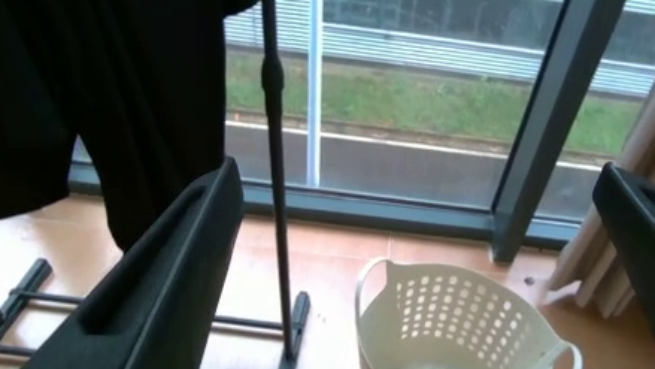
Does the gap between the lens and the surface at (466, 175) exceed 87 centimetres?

Yes.

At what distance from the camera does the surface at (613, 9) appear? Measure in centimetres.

It's about 96.9 centimetres away.

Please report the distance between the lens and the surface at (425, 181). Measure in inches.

Around 62.7 inches.

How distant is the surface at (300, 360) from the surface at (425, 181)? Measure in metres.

Roughly 0.727 metres.

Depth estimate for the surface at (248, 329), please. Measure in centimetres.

The surface at (248, 329) sits about 122.0 centimetres away.

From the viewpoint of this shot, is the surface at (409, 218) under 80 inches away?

Yes.

